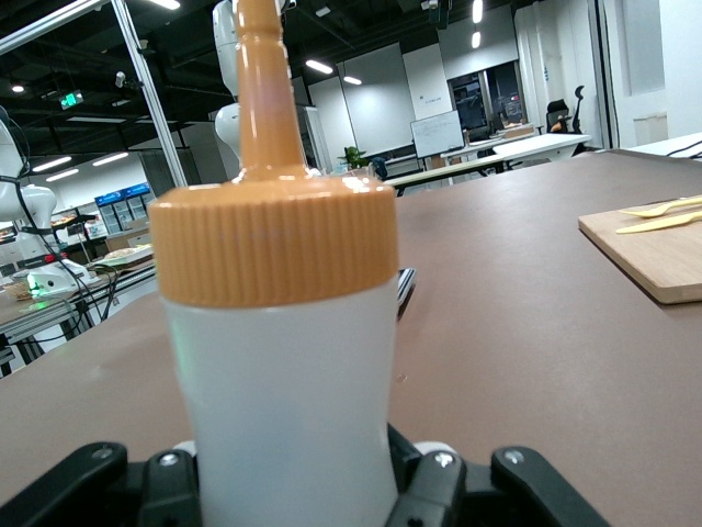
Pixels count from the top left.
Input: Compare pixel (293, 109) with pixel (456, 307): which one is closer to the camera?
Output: Pixel (293, 109)
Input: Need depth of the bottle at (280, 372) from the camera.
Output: Roughly 0.080 m
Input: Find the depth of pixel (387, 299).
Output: Roughly 0.091 m
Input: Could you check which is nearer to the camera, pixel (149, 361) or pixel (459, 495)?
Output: Pixel (459, 495)
